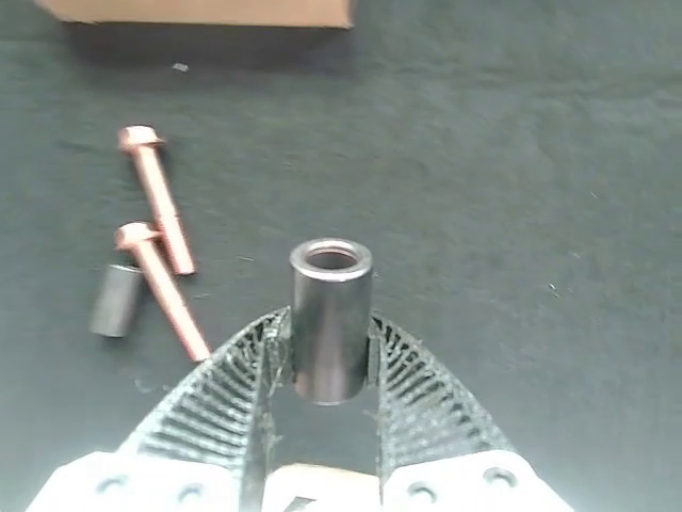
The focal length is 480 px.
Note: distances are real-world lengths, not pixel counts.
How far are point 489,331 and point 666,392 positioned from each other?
0.095 m

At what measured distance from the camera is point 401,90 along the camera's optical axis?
0.870ft

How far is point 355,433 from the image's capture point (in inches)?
9.89

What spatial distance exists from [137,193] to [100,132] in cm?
4.1

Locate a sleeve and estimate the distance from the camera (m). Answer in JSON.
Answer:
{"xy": [331, 289], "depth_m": 0.109}

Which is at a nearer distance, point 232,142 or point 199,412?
point 199,412

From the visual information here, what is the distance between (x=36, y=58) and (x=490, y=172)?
0.857 ft

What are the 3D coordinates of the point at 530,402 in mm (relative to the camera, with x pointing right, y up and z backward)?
(100, -79, -250)

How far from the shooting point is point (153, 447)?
8.3 centimetres

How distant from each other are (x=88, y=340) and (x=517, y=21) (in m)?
0.289

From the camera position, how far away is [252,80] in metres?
0.268

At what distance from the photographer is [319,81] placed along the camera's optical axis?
26.7 cm

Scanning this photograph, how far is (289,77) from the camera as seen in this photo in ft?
0.878

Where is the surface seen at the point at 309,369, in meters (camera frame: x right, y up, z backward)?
(-0.007, -0.030, -0.119)

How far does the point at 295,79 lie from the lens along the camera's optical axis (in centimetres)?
26.7

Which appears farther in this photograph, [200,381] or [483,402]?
[483,402]

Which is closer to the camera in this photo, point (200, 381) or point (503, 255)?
point (200, 381)

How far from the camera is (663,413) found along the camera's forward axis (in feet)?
0.813
